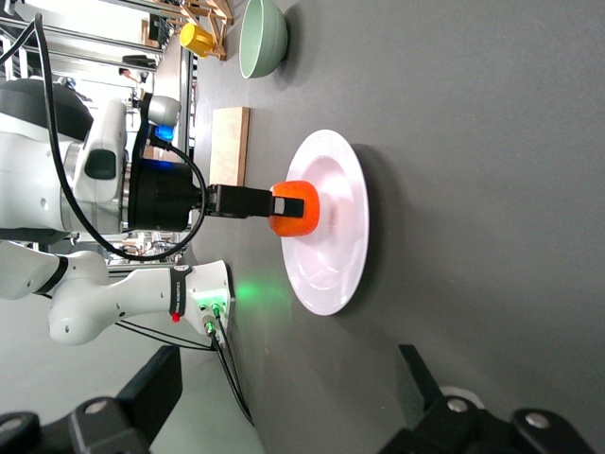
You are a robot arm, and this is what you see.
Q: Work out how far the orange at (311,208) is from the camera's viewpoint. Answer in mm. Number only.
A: 413
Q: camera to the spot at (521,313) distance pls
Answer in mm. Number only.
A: 244
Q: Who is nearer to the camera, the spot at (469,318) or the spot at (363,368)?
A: spot at (469,318)
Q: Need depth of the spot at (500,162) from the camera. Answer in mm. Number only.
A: 259
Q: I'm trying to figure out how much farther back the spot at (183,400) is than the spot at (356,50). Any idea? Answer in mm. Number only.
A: 363
